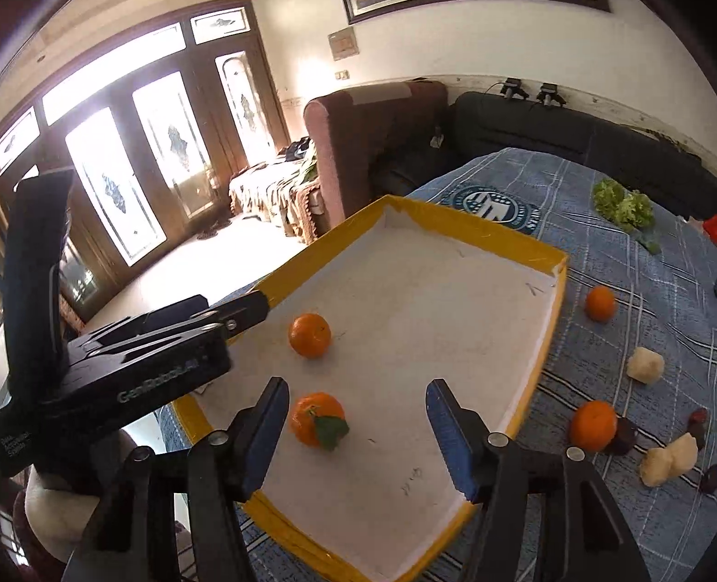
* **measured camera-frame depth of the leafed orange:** 0.159m
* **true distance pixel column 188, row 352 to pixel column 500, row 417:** 0.190m
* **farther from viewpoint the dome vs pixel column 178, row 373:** can't see any dome
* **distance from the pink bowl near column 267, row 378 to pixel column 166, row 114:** can't see any pink bowl
